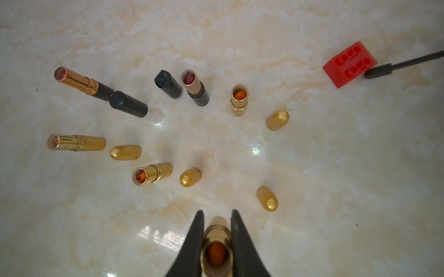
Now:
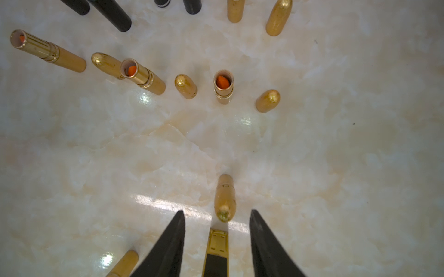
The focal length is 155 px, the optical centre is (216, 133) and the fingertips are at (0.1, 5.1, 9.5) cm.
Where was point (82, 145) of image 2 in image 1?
[93, 218]
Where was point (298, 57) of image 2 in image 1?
[298, 152]
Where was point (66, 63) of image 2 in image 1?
[89, 148]
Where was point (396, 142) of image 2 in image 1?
[405, 250]
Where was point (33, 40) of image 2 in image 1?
[65, 140]
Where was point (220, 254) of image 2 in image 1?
out of view
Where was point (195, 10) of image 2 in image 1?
[203, 103]
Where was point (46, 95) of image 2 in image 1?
[68, 168]
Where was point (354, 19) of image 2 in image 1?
[352, 121]
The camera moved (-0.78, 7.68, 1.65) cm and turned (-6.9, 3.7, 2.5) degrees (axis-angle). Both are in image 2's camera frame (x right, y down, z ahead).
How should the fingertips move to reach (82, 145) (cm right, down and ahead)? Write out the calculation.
Same point in image 1: (93, 218)
Lens distortion: small, but non-square pixels can throw off triangulation
Depth ~ 19.7 cm
Right of the camera = (x - centre x) * depth / focal length = (82 - 216) * 19.7 / 155 = -17.0 cm
Down from the camera = (y - centre y) * depth / focal length = (145 - 133) * 19.7 / 155 = 1.5 cm
Offset = (right, down, depth) - fingertips = (-17.0, 1.5, 19.7) - (0.1, 5.1, 9.5) = (-17.1, -3.6, 10.2) cm
Would closing now pinch that exact spot? no
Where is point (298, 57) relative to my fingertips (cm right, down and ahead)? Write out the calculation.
Same point in image 1: (298, 152)
Lens distortion: small, but non-square pixels can throw off triangulation
Depth ~ 18.1 cm
Right of the camera ~ 9.6 cm
Down from the camera ~ -8.2 cm
Offset = (right, down, depth) - fingertips = (9.6, -8.2, 18.1) - (0.1, 5.1, 9.5) = (9.5, -13.3, 8.6) cm
Would closing now pinch that exact spot? no
